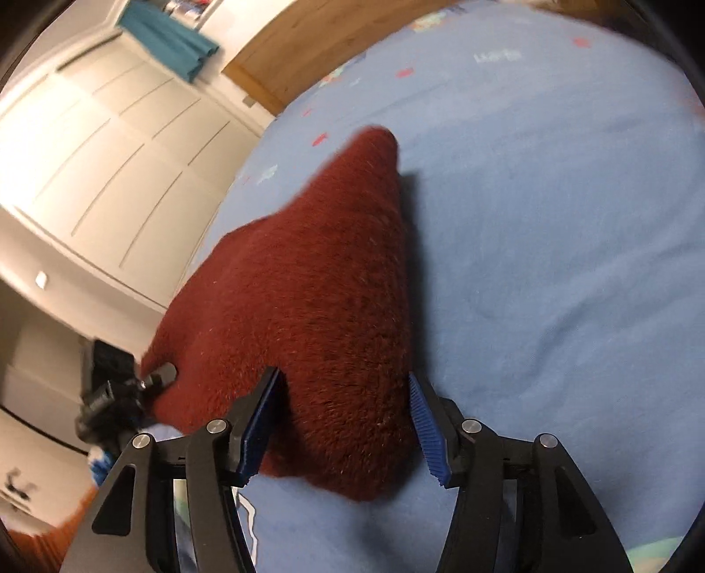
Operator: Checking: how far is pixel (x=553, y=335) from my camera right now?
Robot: around 10.8cm
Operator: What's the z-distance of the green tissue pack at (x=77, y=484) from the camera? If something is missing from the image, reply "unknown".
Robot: unknown
